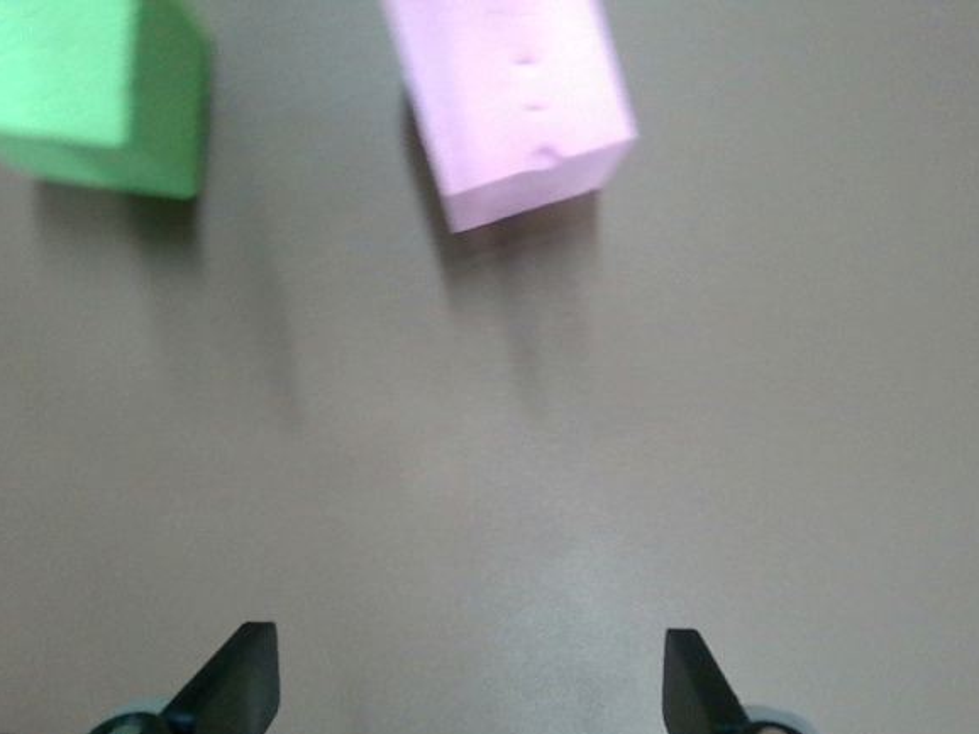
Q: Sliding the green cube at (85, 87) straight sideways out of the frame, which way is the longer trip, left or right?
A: Right.
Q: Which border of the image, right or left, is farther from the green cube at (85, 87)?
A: Right.
